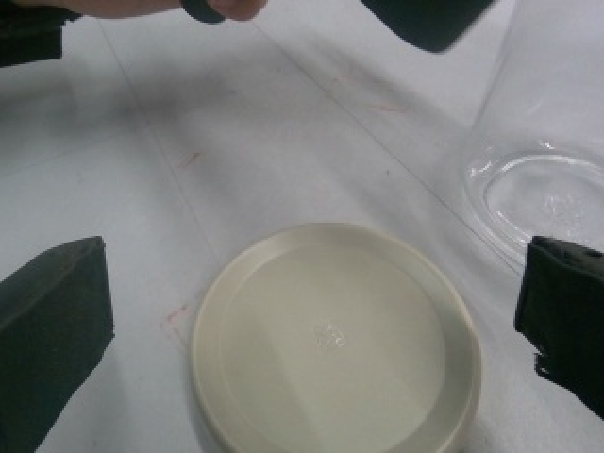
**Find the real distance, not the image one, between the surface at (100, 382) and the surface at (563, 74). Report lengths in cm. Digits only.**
26

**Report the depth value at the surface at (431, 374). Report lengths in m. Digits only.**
0.11

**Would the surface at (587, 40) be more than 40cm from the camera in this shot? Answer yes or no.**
No.

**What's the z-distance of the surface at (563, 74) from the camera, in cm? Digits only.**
22

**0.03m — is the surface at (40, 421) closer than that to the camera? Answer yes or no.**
No.

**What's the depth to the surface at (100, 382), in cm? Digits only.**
13

